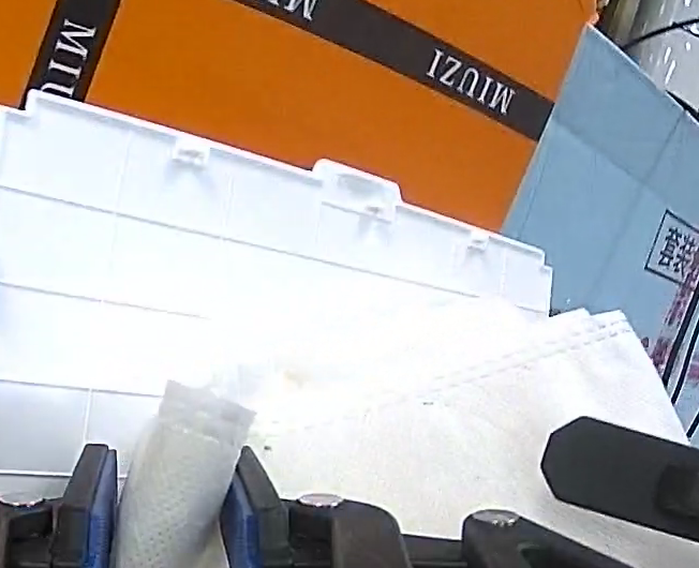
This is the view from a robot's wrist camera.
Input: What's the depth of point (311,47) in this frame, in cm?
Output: approx. 21.1 cm
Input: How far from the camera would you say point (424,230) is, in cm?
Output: approx. 23.9 cm
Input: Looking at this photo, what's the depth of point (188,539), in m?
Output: approx. 0.124 m
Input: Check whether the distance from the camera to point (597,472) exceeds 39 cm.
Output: no
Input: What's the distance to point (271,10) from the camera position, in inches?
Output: approx. 7.9 in
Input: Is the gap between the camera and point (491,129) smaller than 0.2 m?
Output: no
